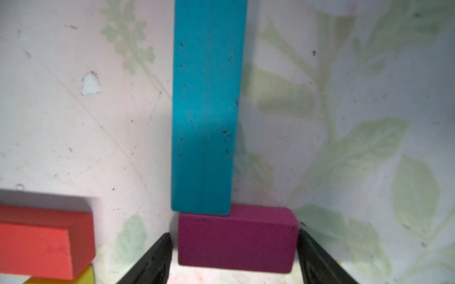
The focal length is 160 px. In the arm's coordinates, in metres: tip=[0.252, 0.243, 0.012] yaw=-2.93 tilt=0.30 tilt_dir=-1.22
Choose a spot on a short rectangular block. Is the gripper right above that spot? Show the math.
Short rectangular block: pixel (46, 238)
Going straight down, the gripper lands at: (229, 236)
Gap right in the picture ≈ -0.093 m
Gap up in the picture ≈ 0.008 m
Picture right, in the arm's axes = (cos(yaw), sin(yaw)) = (cos(-2.93), sin(-2.93)) = (-0.978, -0.210)
Picture up, in the arm's axes = (-sin(yaw), cos(yaw)) = (0.210, -0.978)
Move = gap right × picture right + gap up × picture up = -0.093 × (-0.978, -0.210) + 0.008 × (0.210, -0.978) = (0.093, 0.012) m
Goal = tip + move = (0.252, 0.243) + (0.093, 0.012) = (0.345, 0.255) m
Distance to move = √(0.093² + 0.012²) = 0.094 m
Lined up (within 0.02 m)? 0.094 ≥ 0.02, so no
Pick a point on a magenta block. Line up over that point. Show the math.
Magenta block: pixel (248, 240)
Going straight down, the gripper lands at: (229, 236)
Gap right in the picture ≈ 0.009 m
Gap up in the picture ≈ 0.009 m (measured parallel to the ground, though from here the point appears below the landing spot)
Picture right, in the arm's axes = (cos(yaw), sin(yaw)) = (cos(-2.93), sin(-2.93)) = (-0.978, -0.210)
Picture up, in the arm's axes = (-sin(yaw), cos(yaw)) = (0.210, -0.978)
Move = gap right × picture right + gap up × picture up = 0.009 × (-0.978, -0.210) + 0.009 × (0.210, -0.978) = (-0.007, -0.011) m
Goal = tip + move = (0.252, 0.243) + (-0.007, -0.011) = (0.245, 0.232) m
Distance to move = √((-0.007)² + (-0.011)²) = 0.013 m
Lined up before moving (within 0.02 m)? 0.013 < 0.02, so yes
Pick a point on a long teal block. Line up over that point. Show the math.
Long teal block: pixel (209, 30)
Going straight down, the gripper lands at: (229, 236)
Gap right in the picture ≈ -0.009 m
Gap up in the picture ≈ 0.099 m
Picture right, in the arm's axes = (cos(yaw), sin(yaw)) = (cos(-2.93), sin(-2.93)) = (-0.978, -0.210)
Picture up, in the arm's axes = (-sin(yaw), cos(yaw)) = (0.210, -0.978)
Move = gap right × picture right + gap up × picture up = -0.009 × (-0.978, -0.210) + 0.099 × (0.210, -0.978) = (0.030, -0.095) m
Goal = tip + move = (0.252, 0.243) + (0.030, -0.095) = (0.282, 0.148) m
Distance to move = √(0.030² + (-0.095)²) = 0.100 m
Lined up before moving (within 0.02 m)? 0.100 ≥ 0.02, so no
